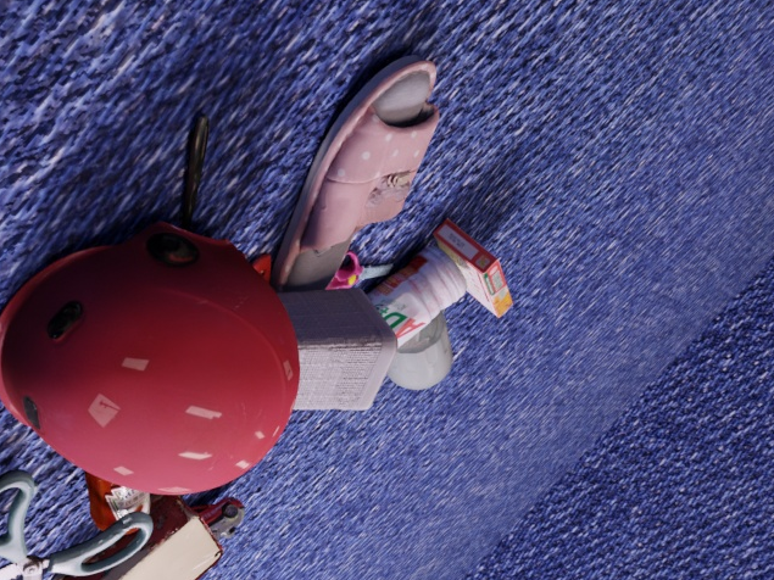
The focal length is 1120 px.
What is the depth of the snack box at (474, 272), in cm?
127.2
